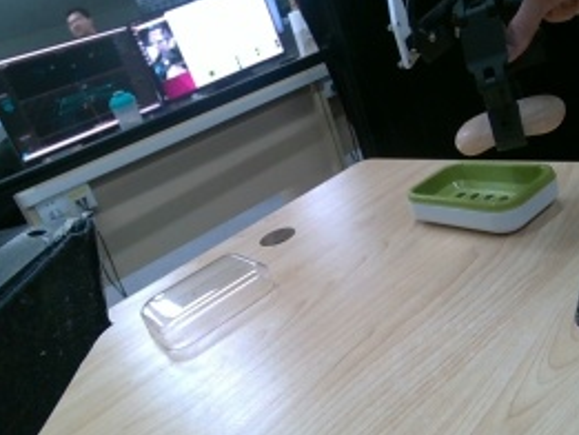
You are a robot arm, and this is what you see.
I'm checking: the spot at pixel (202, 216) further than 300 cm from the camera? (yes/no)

no

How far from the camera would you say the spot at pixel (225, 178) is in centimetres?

162.4 cm

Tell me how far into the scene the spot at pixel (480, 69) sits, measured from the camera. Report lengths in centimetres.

36.1 cm

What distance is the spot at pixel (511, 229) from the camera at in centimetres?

43.7 cm

